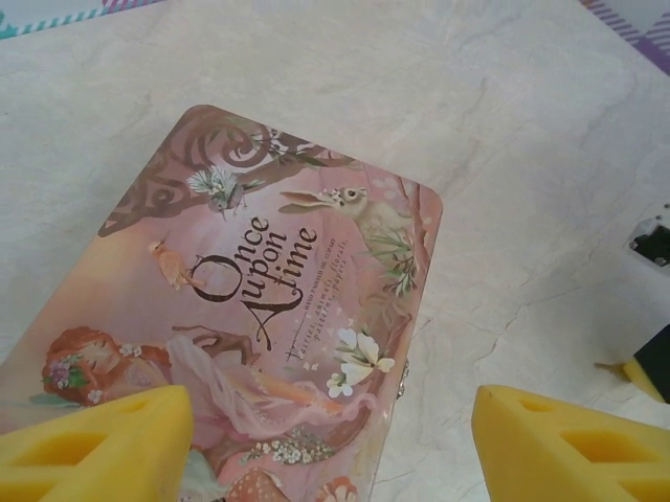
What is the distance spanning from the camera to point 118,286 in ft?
0.685

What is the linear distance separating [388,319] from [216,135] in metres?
0.156

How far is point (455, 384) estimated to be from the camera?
30.0 cm

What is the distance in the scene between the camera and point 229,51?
0.413 meters

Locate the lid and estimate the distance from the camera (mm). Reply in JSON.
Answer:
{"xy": [272, 303], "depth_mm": 218}

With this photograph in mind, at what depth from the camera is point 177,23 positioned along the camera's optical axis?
41.9 centimetres

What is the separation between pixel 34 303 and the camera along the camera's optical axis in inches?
10.99

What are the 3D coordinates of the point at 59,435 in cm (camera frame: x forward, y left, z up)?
(7.0, 4.6, -3.1)

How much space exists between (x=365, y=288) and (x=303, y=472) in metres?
0.097

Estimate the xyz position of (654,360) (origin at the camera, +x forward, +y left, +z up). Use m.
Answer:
(0.280, -0.224, -0.074)

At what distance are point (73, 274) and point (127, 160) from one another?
16.4cm

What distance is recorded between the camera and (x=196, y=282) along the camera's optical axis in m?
0.216

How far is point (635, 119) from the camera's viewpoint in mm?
464

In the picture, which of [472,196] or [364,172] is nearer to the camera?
[364,172]

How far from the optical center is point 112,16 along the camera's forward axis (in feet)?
1.347

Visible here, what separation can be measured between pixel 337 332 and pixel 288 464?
0.067 meters

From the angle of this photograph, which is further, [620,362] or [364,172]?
[620,362]
